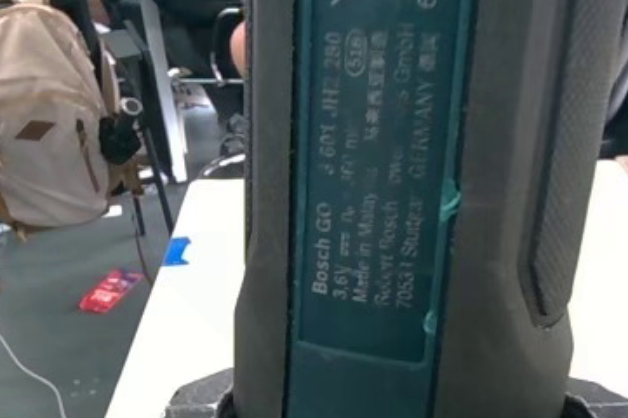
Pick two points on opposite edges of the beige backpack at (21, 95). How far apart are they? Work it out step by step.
Actual size ≈ 39.5 cm
Edge pixels: (12, 5), (35, 226)
Apparent size = √((35 - 12)² + (226 - 5)²) = 222 px
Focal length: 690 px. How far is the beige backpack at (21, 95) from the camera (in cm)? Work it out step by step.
Depth = focal length · actual size / apparent size = 690 · 39.5 / 222 = 122.8 cm
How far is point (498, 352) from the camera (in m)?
0.064
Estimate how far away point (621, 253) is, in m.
0.500
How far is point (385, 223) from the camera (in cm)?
6.1
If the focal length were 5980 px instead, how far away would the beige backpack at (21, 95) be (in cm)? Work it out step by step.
Depth = focal length · actual size / apparent size = 5980 · 39.5 / 222 = 1064.0 cm
